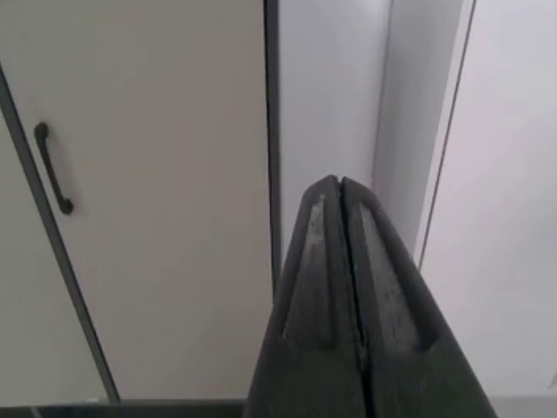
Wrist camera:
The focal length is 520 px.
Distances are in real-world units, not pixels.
Please give distance of the spot at [149, 163] from the spot at [190, 98]. Round it.
=> 8 cm
Distance of the spot at [441, 246] from the lens? Round it.
=> 57 cm
Estimate the depth separation of the spot at [346, 108] relative to the spot at [26, 226]. Round it.
=> 18 cm
